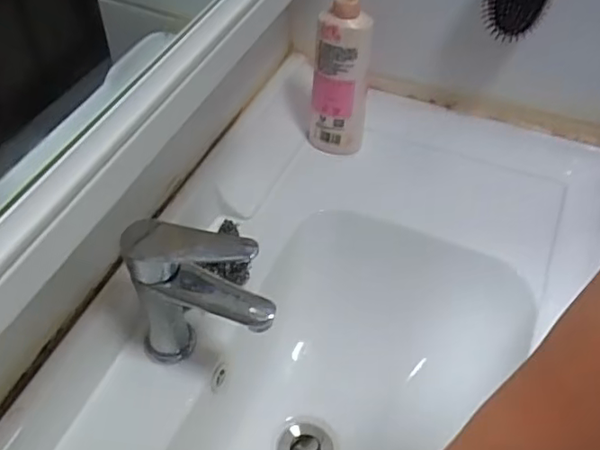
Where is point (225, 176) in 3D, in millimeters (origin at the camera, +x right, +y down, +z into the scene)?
(-89, -57, 722)

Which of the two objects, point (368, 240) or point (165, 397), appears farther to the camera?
point (368, 240)

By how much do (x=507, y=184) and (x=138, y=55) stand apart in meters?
0.524

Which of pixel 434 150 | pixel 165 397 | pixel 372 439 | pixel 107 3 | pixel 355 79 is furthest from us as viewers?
pixel 107 3

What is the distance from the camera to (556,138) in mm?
792

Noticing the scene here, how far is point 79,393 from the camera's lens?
54.3cm

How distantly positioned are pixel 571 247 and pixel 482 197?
0.121 m

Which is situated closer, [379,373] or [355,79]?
[379,373]

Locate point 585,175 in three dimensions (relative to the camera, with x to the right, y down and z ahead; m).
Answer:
(0.347, -0.059, 0.742)

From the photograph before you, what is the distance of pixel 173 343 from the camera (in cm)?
57.4

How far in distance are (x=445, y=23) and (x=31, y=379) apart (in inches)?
25.68

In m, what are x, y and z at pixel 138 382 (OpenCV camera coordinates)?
(-0.157, 0.154, 0.577)

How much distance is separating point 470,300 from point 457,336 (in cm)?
4.1

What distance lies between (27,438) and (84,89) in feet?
5.727

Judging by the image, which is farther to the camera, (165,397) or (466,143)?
(466,143)

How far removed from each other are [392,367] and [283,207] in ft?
0.737

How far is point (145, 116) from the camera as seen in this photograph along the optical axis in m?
0.328

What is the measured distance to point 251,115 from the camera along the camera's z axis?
76.2 cm

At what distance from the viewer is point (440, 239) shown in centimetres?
69.1

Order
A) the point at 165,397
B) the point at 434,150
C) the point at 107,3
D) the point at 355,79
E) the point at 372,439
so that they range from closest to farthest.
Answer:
the point at 165,397 → the point at 372,439 → the point at 355,79 → the point at 434,150 → the point at 107,3

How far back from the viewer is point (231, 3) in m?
0.390

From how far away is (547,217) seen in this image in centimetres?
71.3

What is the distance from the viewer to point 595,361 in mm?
260
